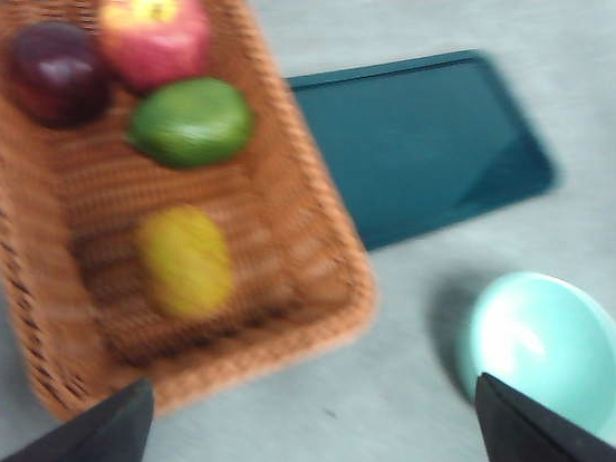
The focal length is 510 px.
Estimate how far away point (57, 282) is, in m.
0.291
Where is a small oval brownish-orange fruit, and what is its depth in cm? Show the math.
Location: (183, 262)
Edge pixels: (171, 209), (202, 319)
Size in pixels = √((202 - 171)² + (319 - 209)²) = 114 px
True size ≈ 6.8 cm
Distance = focal length × true size / size in pixels = 510 × 6.8 / 114 = 30.4 cm
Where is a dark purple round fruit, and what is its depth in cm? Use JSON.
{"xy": [57, 73], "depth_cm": 30.6}
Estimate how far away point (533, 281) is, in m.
0.378
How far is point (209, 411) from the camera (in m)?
0.324
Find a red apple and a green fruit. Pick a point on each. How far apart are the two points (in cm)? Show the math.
Red apple: at (154, 41), depth ≈ 32.2 cm
Green fruit: at (193, 122), depth ≈ 32.7 cm
Gap across the image ≈ 5.4 cm
Depth gap = 32.7 - 32.2 = 0.5 cm
Distance = √(gap across the image² + depth gap²) = √(5.4² + 0.5²) = 5.4 cm
